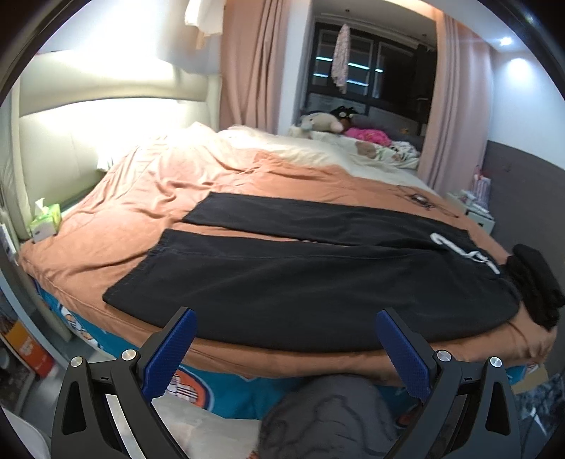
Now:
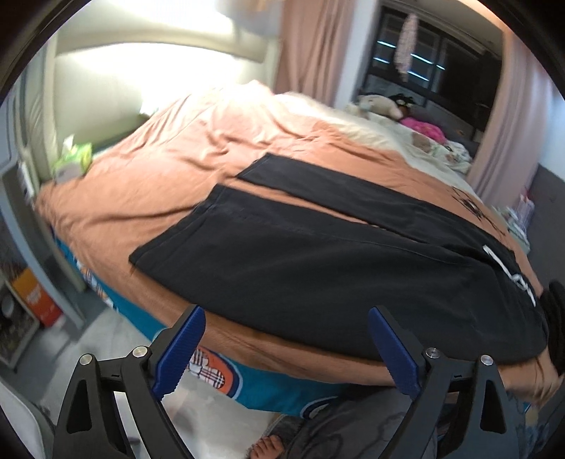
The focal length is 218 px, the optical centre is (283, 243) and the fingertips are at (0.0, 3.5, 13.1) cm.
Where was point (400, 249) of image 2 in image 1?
[324, 256]
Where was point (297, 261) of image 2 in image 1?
[228, 282]
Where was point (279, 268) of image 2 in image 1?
[213, 289]
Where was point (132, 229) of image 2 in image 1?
[102, 275]
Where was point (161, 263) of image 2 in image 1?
[127, 298]
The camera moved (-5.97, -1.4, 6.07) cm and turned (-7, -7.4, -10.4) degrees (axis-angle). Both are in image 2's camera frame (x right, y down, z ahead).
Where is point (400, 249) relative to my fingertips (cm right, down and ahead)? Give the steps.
In image 1: (324, 256)
Lens distortion: too large to triangulate
Depth by eye ≈ 30.2 cm
Right of the camera ≈ 18.0 cm
Down from the camera ≈ 0.9 cm
Offset = (right, down, depth) - fingertips = (18.0, 0.9, 30.2) - (0.0, 3.5, 13.1) = (18.0, -2.6, 17.1) cm
Between the fingers? no
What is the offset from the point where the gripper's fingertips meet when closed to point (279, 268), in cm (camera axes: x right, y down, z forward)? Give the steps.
In image 1: (213, 289)
Lens distortion: too large to triangulate
Depth by eye ≈ 23.6 cm
Right of the camera = (x - centre x) * depth / focal length = (279 - 283) * 23.6 / 218 = -0.4 cm
Down from the camera = (y - centre y) * depth / focal length = (268 - 243) * 23.6 / 218 = 2.7 cm
Offset = (right, down, depth) - fingertips = (-0.4, 2.7, 23.6) - (0.0, 3.5, 13.1) = (-0.4, -0.8, 10.5) cm
Between the fingers? no
